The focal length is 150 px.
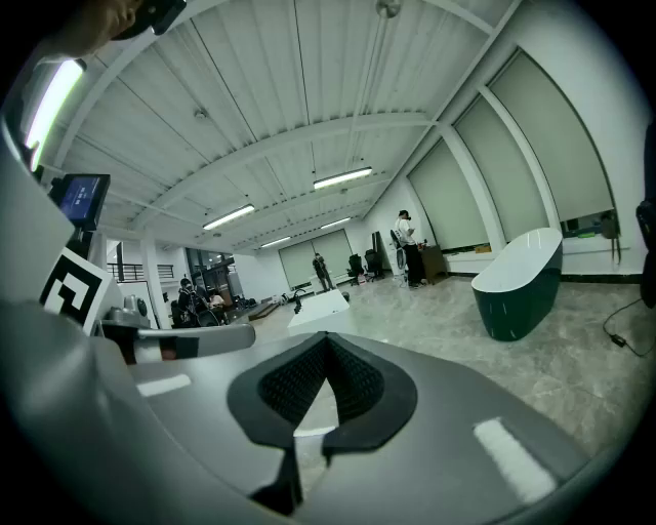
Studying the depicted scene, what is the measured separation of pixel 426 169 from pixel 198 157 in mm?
3939

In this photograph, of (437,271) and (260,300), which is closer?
(437,271)

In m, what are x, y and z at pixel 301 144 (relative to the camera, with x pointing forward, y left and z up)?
(1.946, 0.381, 1.644)

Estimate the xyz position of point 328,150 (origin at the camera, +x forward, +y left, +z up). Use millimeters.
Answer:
(2235, -7, 1743)

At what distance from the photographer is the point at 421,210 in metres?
3.24

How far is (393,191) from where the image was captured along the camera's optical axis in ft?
13.00

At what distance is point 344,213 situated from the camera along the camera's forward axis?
15.440ft

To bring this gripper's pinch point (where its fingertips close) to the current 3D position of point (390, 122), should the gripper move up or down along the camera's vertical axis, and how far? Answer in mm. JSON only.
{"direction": "up", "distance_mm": 1921}

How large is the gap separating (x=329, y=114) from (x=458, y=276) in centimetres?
352.9

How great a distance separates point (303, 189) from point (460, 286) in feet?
11.78

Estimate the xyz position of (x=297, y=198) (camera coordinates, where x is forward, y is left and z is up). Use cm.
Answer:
(344.5, 70.6, 136.9)

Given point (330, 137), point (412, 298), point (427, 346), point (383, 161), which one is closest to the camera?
point (427, 346)

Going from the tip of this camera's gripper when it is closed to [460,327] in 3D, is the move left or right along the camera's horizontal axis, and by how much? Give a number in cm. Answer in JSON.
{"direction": "right", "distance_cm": 137.6}

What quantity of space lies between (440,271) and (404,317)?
1.61 metres

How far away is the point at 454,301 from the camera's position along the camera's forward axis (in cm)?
176.4

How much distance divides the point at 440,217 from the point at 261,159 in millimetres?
3487

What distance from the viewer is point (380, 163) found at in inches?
120.38

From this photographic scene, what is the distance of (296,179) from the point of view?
2806 mm

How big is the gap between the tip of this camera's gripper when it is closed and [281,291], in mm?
5137

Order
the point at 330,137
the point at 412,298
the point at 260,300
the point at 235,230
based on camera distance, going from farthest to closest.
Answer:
the point at 260,300 > the point at 235,230 > the point at 412,298 > the point at 330,137

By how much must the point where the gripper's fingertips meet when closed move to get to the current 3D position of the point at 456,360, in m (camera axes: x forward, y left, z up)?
(0.783, -1.035, -0.774)

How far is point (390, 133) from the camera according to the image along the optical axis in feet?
6.96

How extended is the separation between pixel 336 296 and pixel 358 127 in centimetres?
239.2

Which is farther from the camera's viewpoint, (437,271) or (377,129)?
(437,271)

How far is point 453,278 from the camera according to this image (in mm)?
2577

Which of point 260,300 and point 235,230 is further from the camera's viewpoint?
point 260,300

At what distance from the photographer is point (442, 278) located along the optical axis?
2841 mm
